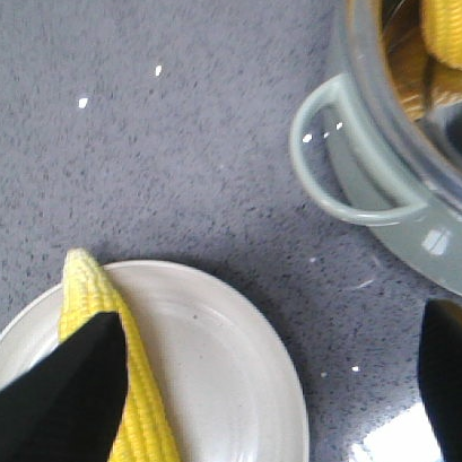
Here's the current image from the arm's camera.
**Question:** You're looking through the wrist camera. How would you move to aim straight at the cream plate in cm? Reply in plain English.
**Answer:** To point right at the cream plate, I need to shift 2.6 cm to the left and 14.2 cm down.

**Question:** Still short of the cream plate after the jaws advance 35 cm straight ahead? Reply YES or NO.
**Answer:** NO.

